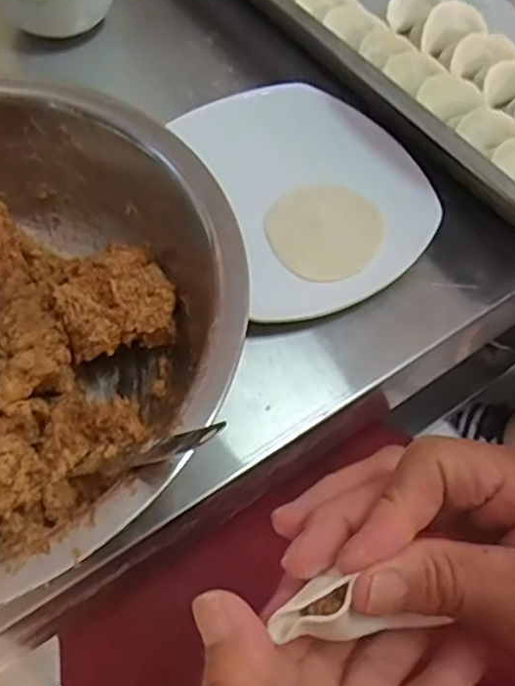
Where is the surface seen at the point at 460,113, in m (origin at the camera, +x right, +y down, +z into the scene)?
(0.141, -0.159, 0.456)

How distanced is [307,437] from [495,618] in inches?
6.69

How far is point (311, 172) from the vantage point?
0.445m

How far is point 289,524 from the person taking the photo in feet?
0.811

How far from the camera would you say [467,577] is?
0.207 m

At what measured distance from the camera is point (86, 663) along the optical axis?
0.402 m

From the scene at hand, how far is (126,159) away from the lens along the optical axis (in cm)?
35.2

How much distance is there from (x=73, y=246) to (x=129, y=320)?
9.6cm

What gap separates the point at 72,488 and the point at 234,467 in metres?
0.085

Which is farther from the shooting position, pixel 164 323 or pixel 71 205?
pixel 71 205

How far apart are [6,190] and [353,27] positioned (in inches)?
11.66

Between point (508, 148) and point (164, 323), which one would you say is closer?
point (164, 323)

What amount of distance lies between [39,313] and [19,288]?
0.054 feet

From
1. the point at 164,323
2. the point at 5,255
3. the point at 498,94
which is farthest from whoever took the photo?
the point at 498,94

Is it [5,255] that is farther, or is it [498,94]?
[498,94]

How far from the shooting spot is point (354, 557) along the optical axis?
0.689 feet

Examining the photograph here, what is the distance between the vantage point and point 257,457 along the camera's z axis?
1.147ft

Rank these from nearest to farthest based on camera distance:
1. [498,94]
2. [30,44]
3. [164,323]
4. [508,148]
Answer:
[164,323]
[508,148]
[498,94]
[30,44]

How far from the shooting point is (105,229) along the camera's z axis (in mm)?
387

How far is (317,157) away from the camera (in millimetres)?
444

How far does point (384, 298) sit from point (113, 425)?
0.181 meters

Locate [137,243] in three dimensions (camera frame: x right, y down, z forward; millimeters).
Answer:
(-70, -58, 376)

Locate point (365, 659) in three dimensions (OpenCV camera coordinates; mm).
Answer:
(38, 112, 234)
